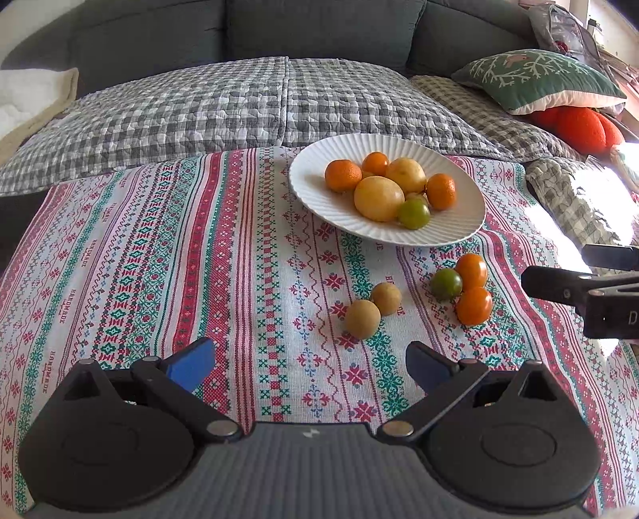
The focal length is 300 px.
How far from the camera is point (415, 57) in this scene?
0.687 metres

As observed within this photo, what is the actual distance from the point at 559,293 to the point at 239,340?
0.211 metres

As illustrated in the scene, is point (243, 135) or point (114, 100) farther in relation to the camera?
point (114, 100)

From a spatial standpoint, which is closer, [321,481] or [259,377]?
[321,481]

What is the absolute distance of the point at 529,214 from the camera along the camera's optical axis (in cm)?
32.9

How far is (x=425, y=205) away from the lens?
0.857 ft

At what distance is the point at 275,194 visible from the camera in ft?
1.029

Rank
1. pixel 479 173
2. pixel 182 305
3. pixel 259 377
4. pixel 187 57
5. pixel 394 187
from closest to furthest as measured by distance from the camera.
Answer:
pixel 259 377, pixel 182 305, pixel 394 187, pixel 479 173, pixel 187 57

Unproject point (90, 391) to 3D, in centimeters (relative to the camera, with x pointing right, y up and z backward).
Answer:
(-7.1, -3.8, -7.1)

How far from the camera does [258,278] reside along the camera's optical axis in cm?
24.2

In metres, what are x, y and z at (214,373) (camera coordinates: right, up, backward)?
(-0.066, -0.069, -0.189)

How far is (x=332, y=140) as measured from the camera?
343 mm

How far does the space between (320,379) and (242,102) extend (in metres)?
0.392

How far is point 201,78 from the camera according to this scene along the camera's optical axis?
1.720ft

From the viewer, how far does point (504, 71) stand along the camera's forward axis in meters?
0.429

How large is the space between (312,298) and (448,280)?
0.116 metres

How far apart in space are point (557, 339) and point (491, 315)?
82 millimetres

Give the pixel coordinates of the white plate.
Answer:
[320, 200]
